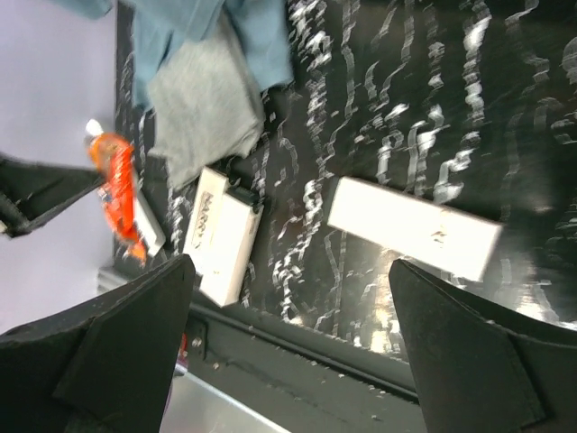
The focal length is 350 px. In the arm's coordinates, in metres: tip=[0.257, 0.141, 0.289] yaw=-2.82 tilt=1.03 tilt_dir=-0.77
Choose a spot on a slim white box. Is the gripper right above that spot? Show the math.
Slim white box: pixel (445, 238)
Where the gripper would land: (442, 238)
Offset right in the picture ≈ 0.003 m
Offset up in the picture ≈ 0.000 m
Picture right, in the arm's axes = (cos(yaw), sin(yaw)) = (cos(-2.82), sin(-2.82)) = (-0.949, -0.316)
Picture up, in the arm's axes = (-sin(yaw), cos(yaw)) = (0.316, -0.949)
Move = offset right × picture right + offset up × picture up = 0.003 × (-0.949, -0.316) + 0.000 × (0.316, -0.949) = (-0.003, -0.001) m
New position = tip + move = (0.257, 0.141) + (-0.003, -0.001) = (0.254, 0.140) m
Length of the move = √((-0.003)² + (-0.001)²) = 0.003 m
Lined up (within 0.02 m)? 0.003 < 0.02, so yes
